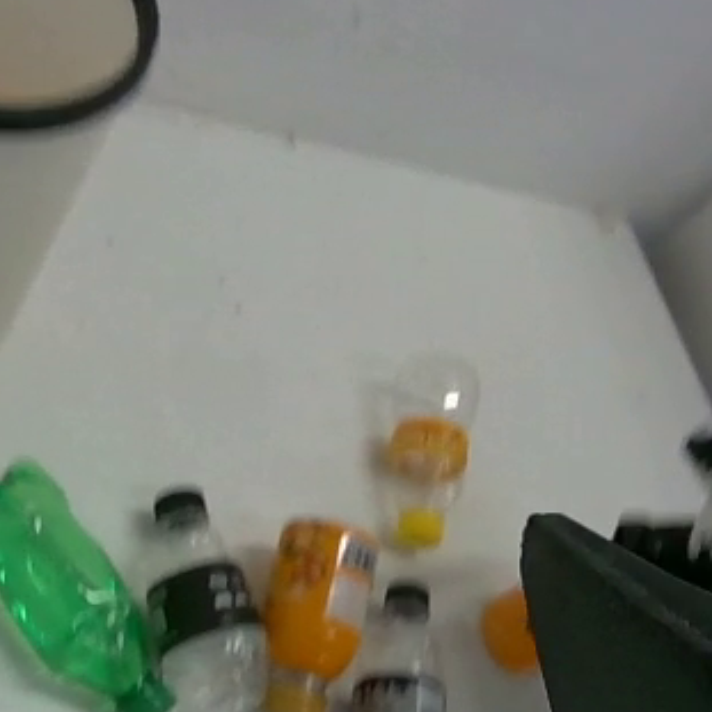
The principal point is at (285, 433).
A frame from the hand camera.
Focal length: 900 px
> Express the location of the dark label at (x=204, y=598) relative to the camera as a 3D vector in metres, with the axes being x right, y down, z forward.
(-0.045, 0.091, 0.494)
